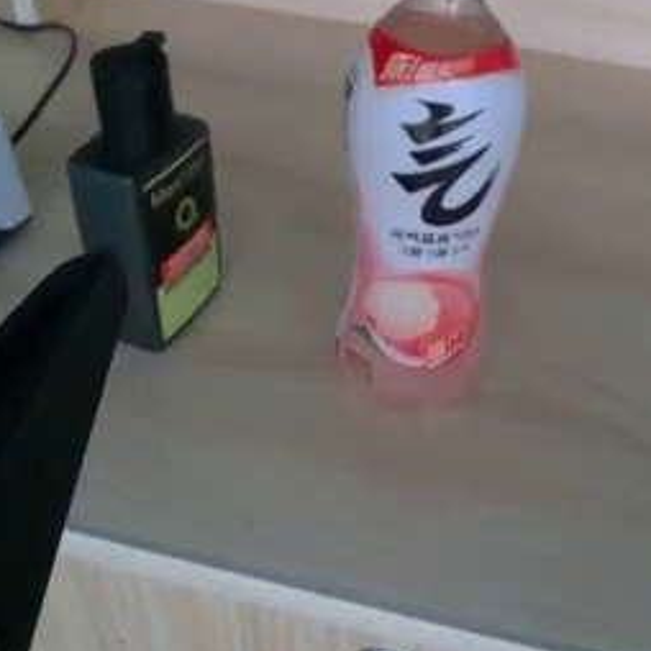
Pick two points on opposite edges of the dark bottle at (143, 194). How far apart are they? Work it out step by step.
Physical size ≈ 14.0 cm
Endpoints: (125, 44), (163, 350)
Apparent size = √((163 - 125)² + (350 - 44)²) = 308 px
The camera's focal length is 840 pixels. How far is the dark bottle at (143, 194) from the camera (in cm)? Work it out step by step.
Depth = focal length × physical size / apparent size = 840 × 14.0 / 308 = 38.2 cm
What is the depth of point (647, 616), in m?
0.328
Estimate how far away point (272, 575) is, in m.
0.329
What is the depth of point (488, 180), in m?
0.288
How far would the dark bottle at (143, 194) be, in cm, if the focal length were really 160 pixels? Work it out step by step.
Depth = focal length × physical size / apparent size = 160 × 14.0 / 308 = 7.3 cm
